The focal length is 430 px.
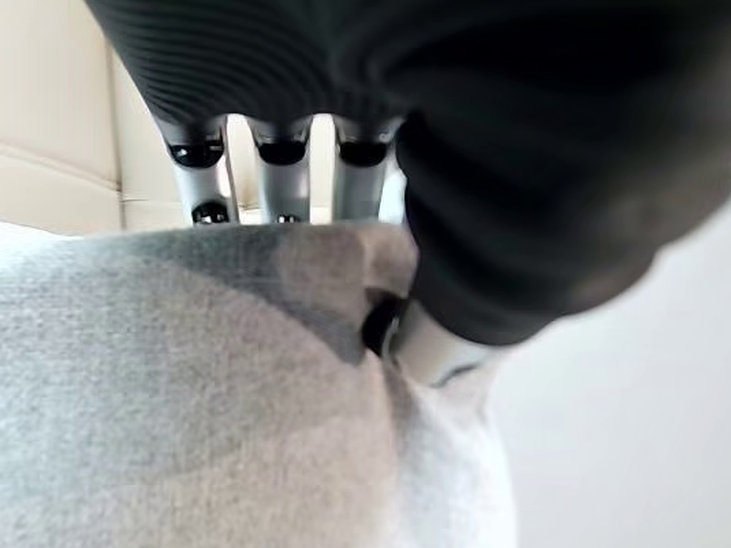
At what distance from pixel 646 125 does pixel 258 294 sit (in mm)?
89

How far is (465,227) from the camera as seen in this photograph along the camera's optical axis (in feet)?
0.209

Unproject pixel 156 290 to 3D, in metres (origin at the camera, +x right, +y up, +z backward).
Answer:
(-0.051, -0.004, -0.104)

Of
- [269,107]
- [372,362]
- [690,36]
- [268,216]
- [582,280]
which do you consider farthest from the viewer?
[268,216]

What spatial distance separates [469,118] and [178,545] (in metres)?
0.098

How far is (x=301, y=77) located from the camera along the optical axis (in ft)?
0.249

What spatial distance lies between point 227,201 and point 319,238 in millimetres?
46

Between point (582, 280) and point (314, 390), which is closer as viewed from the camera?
point (582, 280)

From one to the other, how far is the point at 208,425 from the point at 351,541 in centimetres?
4.4

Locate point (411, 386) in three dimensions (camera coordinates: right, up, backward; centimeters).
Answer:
(1.3, -3.2, -11.7)

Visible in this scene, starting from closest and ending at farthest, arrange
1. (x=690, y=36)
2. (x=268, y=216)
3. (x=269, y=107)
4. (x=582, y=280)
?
(x=690, y=36), (x=582, y=280), (x=269, y=107), (x=268, y=216)

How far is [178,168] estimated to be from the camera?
0.128m

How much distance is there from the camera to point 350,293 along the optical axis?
0.118 m

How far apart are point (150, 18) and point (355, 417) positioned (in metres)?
0.091

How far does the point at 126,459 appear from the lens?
0.292 ft

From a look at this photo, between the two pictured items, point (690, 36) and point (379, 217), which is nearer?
point (690, 36)

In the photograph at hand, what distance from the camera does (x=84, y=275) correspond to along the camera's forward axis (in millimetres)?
100

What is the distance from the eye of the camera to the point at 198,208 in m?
0.142

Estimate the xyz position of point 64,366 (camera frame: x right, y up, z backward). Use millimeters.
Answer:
(-68, -21, -94)

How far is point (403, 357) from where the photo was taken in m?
0.107

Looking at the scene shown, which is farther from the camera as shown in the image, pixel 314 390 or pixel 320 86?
pixel 314 390

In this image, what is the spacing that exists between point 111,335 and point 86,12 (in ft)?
1.938

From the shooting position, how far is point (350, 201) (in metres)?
0.137
